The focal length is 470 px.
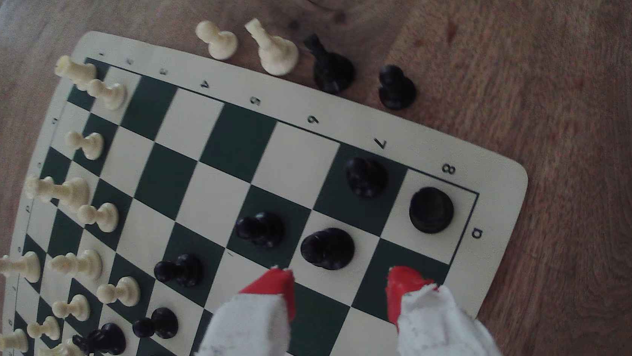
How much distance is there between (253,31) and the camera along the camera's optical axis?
0.212m

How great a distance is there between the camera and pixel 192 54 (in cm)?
25.2

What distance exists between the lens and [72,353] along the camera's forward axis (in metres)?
0.242

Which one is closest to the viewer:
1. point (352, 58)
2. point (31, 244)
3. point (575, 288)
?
point (575, 288)

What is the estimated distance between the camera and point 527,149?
20.2 cm

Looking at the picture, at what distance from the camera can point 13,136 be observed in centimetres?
29.4

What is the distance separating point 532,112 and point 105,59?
26.0 centimetres

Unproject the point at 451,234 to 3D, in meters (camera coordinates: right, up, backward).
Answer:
(0.062, -0.026, -0.206)

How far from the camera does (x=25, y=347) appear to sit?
0.887 feet

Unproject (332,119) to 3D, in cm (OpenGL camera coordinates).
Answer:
(0.8, 2.8, -22.7)

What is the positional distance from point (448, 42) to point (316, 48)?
68 mm

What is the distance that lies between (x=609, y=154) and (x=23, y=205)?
382 millimetres

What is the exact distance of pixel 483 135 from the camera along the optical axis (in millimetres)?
209

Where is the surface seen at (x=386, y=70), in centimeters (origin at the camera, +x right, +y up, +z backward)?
(3.0, 4.7, -19.8)

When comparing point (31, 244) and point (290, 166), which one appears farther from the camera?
point (31, 244)

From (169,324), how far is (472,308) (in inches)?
6.25

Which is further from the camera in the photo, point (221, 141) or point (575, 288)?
point (221, 141)

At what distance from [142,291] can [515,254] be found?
202 millimetres

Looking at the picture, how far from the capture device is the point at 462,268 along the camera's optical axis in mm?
202

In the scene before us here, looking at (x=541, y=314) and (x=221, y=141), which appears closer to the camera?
(x=541, y=314)

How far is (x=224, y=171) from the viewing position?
0.238 metres

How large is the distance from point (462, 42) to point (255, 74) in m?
0.109

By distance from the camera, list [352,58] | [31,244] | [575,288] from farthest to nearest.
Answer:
[31,244] > [352,58] > [575,288]
